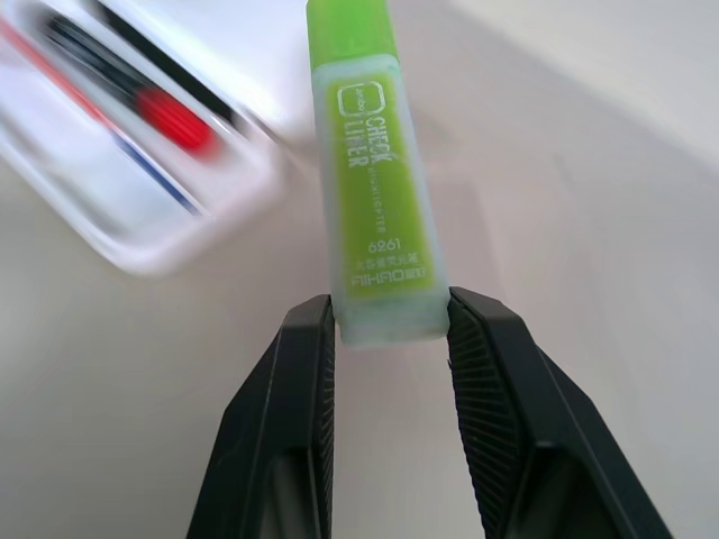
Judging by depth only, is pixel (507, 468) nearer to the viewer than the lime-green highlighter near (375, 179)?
Yes
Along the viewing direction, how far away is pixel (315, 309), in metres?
Approximately 0.086 m.
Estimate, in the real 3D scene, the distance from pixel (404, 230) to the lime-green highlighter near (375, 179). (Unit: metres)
Roughly 0.014 m in a straight line.
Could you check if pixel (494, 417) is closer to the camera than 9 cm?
Yes
